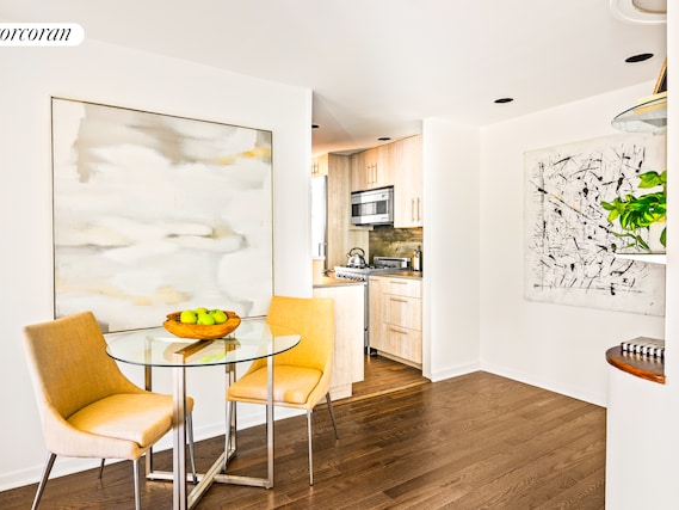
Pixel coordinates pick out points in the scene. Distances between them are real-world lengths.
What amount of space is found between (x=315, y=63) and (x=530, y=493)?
112 inches

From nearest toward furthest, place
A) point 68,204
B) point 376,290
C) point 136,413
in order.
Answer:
point 136,413 → point 68,204 → point 376,290

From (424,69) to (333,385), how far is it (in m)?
2.55

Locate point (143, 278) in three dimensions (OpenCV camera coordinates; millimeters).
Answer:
(-1227, 149, 2649)

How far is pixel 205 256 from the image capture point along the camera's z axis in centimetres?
288

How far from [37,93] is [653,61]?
3.78 m

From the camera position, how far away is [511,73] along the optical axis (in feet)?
9.86

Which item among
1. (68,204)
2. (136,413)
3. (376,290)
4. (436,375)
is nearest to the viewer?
(136,413)

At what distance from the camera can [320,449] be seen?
2.71 meters

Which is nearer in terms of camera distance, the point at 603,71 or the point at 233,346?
the point at 233,346

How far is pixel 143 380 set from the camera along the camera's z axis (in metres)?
2.69

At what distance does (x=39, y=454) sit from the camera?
7.77 ft

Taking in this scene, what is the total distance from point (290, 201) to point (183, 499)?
81.9 inches

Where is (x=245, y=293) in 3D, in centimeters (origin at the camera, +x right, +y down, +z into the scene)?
(-68, 27, 304)

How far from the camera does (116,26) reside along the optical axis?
7.65 feet

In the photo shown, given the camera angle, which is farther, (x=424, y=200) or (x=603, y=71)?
(x=424, y=200)

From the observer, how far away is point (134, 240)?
8.58 ft

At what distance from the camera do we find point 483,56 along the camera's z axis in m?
2.73

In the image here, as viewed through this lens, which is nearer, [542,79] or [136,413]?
[136,413]

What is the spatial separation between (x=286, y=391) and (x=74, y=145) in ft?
6.07

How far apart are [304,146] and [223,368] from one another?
1772 millimetres

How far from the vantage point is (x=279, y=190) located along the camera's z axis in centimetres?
323

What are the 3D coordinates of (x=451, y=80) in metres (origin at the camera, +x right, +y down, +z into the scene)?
(0.83, -1.29, 3.14)
